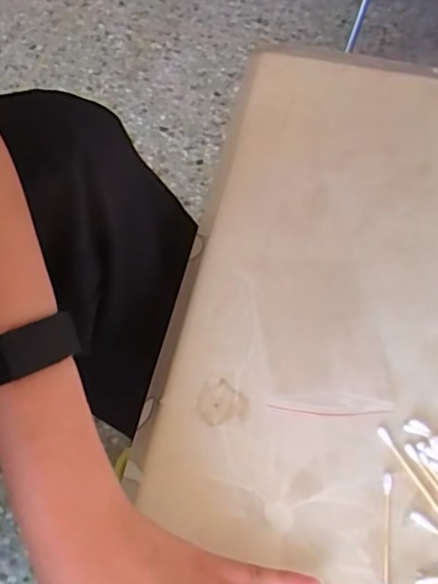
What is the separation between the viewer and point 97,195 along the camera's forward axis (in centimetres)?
31.7

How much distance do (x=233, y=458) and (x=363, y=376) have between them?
0.100 meters

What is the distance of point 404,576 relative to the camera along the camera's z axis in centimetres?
31.5

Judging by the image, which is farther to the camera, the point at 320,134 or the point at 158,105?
the point at 158,105

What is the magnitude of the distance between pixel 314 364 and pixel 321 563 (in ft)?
0.380

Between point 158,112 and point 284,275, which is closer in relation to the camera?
point 284,275

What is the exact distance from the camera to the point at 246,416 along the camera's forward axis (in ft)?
1.147

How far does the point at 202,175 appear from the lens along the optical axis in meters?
1.035

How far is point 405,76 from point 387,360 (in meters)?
0.321

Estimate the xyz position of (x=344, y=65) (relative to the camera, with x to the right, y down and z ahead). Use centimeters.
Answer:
(11.8, -22.4, 56.5)

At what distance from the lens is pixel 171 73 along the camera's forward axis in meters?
1.219

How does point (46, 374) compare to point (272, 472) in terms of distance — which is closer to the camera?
point (46, 374)

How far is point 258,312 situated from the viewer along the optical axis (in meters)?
0.394

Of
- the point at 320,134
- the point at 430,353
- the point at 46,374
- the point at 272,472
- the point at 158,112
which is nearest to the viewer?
the point at 46,374

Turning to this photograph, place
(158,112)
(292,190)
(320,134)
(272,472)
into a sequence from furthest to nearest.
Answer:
(158,112) > (320,134) > (292,190) > (272,472)

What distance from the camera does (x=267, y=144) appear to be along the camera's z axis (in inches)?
19.37

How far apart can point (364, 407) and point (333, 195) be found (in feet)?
0.610

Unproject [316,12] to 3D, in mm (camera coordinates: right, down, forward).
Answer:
(227, -687, 1392)

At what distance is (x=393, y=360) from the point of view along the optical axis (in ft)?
1.258

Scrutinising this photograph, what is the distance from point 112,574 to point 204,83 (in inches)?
44.55

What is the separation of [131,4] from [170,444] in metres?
1.315

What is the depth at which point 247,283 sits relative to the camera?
406mm

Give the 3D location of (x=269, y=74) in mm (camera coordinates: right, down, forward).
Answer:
(45, -209, 536)
